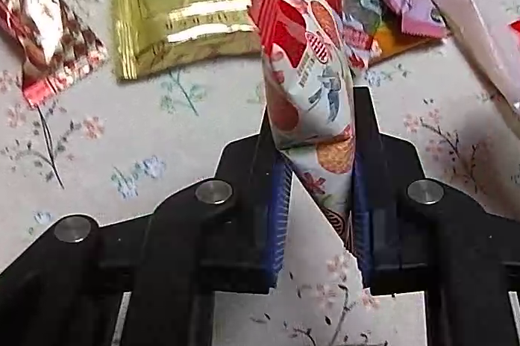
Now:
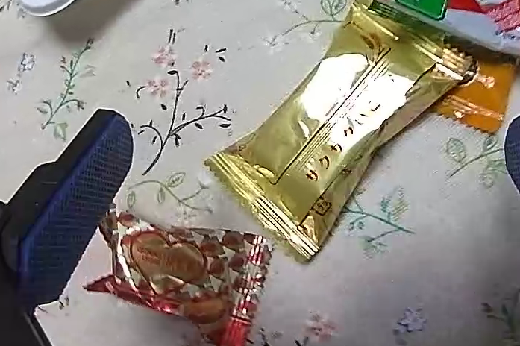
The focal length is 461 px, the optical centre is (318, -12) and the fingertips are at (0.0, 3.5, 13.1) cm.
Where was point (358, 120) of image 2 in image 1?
[221, 18]
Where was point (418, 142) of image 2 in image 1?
[244, 70]
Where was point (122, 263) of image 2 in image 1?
out of view
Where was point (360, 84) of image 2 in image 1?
[237, 0]
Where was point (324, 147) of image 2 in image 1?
[189, 17]
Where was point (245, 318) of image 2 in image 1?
[53, 88]
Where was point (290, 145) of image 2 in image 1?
[170, 4]
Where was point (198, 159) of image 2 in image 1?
out of view
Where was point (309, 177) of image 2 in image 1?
[167, 27]
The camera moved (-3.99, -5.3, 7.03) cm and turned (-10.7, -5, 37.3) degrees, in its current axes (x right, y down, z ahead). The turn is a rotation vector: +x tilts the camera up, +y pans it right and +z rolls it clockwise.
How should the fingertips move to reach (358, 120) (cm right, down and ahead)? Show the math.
In image 1: (221, 18)
Lens distortion: small
With the camera's turn undone = (221, 18) rotated by (10.7, 5, -37.3) degrees = (270, -23)
Shift in y = -23 − 120 = -143 px
Pixels from centre = -23 − (-12) = -11 px
Depth = (focal length × move down − pixels from centre × move ahead) / shift = (461 × (-5.3) − (-11) × 7.03) / (-143) = (-2443.3 − (-77.33)) / (-143) = -2365.97 / (-143) = 16.5 cm
Right of the camera ≈ 1.5 cm
Down from the camera ≈ 4.9 cm
Offset = (right, down, depth) − fingertips = (1.5, 4.9, 16.5) − (0.0, 3.5, 13.1) = (1.5, 1.4, 3.4) cm
If I closed now, would that point be between the fingertips? no
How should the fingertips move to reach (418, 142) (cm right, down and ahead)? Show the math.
In image 1: (244, 70)
Lens distortion: small
With the camera's turn undone = (244, 70) rotated by (10.7, 5, -37.3) degrees = (320, 3)
Shift in y = 3 − 142 = -139 px
Pixels from centre = 3 − (-12) = 15 px
Depth = (focal length × move down − pixels from centre × move ahead) / shift = (461 × (-5.3) − 15 × 7.03) / (-139) = (-2443.3 − 105.45) / (-139) = -2548.75 / (-139) = 18.3 cm
Right of the camera ≈ 4.2 cm
Down from the camera ≈ 6.5 cm
Offset = (right, down, depth) − fingertips = (4.2, 6.5, 18.3) − (0.0, 3.5, 13.1) = (4.2, 3.0, 5.2) cm
If I closed now, would that point be between the fingertips? no
